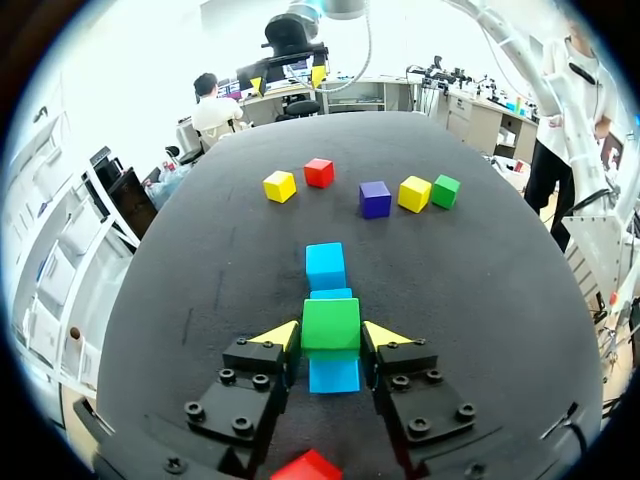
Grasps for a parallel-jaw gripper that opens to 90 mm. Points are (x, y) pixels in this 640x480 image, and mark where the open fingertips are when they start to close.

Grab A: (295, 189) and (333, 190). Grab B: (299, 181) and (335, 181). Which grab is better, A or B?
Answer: B

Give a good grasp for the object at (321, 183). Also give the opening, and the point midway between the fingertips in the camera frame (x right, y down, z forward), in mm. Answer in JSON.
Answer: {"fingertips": [[294, 177], [345, 182]], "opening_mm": 82, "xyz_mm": [-16, -94, 295]}

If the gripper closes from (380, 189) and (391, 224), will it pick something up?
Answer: Yes

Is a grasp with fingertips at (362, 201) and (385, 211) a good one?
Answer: No

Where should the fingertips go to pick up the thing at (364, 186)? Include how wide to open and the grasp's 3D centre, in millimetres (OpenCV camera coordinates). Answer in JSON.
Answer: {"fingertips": [[352, 207], [394, 203]], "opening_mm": 52, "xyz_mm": [52, -47, 245]}

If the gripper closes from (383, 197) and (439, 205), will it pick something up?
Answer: No

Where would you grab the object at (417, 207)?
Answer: [[397, 183], [435, 220]]

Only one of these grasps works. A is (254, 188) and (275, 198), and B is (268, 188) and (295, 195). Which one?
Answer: B

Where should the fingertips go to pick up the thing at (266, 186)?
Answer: [[263, 200], [300, 187]]

